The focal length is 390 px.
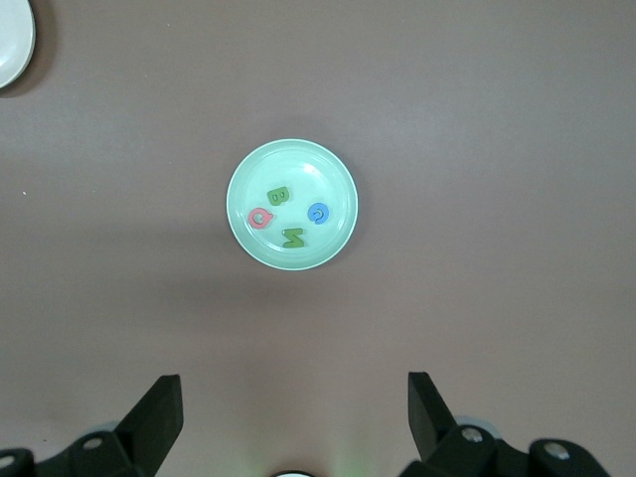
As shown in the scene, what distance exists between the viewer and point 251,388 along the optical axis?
658mm

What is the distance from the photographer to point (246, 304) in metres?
0.63

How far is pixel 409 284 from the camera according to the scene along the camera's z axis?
2.024 feet

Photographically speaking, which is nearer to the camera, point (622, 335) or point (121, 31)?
point (121, 31)

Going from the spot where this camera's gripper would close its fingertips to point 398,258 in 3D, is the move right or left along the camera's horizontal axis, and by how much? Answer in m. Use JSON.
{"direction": "right", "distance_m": 0.136}

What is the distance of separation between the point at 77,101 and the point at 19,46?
101 millimetres

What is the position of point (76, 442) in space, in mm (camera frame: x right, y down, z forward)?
(-67, 56, 104)

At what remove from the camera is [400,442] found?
0.67m

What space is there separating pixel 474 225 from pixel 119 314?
0.60m

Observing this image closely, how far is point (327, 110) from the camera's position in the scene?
1.891 ft

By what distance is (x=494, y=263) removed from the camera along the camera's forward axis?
0.61 meters

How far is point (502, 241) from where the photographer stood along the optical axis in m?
0.60

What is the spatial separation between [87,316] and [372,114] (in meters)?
0.57

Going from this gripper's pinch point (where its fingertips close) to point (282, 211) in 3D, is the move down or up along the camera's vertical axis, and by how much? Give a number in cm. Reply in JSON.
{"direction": "up", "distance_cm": 10.5}

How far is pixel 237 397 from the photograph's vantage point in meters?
0.66

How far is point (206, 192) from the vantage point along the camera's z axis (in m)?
0.60

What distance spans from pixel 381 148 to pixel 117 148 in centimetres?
40.9

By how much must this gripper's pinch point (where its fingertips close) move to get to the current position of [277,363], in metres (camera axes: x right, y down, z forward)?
(-0.061, 0.148, 0.484)

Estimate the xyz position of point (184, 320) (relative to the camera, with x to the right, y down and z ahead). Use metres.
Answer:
(-0.227, 0.135, 0.642)

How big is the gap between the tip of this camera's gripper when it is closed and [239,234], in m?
0.45

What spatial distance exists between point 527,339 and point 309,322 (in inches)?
14.07

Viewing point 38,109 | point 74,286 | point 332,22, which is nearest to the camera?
point 332,22

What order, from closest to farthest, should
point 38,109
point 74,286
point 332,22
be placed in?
1. point 332,22
2. point 38,109
3. point 74,286

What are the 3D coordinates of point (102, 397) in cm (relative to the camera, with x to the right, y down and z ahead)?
(-38.4, 27.7, 67.2)

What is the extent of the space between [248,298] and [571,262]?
518mm

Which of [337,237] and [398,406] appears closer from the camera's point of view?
[337,237]

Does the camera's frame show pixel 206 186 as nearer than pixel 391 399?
Yes
